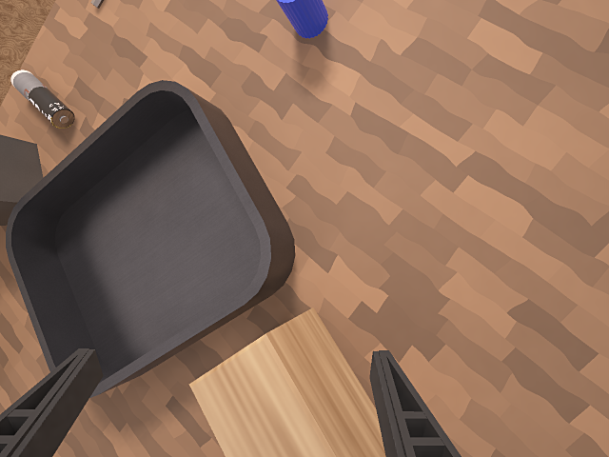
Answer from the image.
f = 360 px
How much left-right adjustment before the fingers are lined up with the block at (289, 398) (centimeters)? 1.6 right
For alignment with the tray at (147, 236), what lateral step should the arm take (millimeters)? 71 left
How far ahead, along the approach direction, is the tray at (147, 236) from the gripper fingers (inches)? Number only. 4.2
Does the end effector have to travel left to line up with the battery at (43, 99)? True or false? True.
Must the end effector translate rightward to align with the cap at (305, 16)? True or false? True.
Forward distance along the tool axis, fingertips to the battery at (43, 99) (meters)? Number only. 0.161
